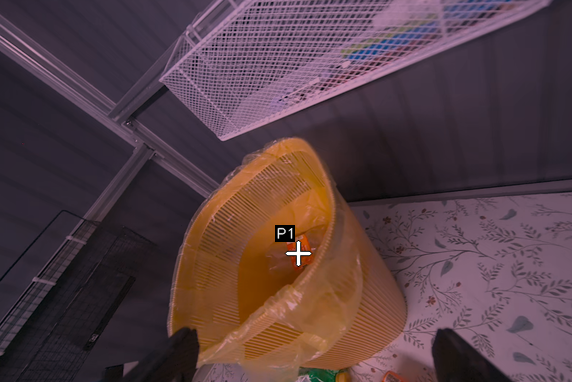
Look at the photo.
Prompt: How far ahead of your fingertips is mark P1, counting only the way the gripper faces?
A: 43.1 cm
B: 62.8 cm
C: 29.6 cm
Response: C

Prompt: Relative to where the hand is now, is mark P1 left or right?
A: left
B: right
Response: A

